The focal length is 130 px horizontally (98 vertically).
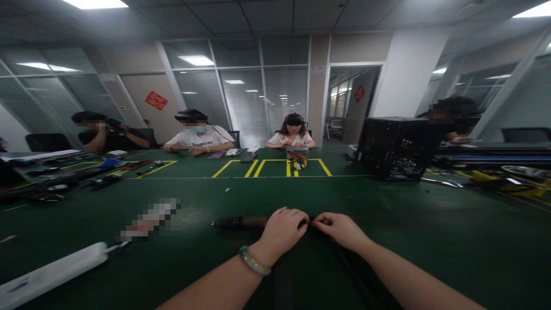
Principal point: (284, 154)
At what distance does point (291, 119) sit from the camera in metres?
1.23

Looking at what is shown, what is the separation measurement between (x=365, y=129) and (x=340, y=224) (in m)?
0.68

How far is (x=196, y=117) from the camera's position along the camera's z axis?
1.09 meters

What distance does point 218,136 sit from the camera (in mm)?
1210

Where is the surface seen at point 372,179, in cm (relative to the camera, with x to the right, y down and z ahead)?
(41.5, 16.0, 63.0)

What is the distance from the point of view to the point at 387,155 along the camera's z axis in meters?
0.59

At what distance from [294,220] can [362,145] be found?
2.285 ft

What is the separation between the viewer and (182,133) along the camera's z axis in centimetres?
123.3

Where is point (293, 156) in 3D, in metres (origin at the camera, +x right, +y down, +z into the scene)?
(0.057, 0.020, 0.867)

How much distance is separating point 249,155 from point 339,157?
71.2 centimetres

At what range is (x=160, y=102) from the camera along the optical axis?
2874 mm

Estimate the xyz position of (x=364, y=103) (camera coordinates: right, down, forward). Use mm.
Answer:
(1731, -1453, 2894)

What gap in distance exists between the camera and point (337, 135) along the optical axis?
4.85m

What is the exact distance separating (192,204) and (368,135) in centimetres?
91.2

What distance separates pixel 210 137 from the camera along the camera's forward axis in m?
1.25

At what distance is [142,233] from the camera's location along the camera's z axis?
1.285 feet
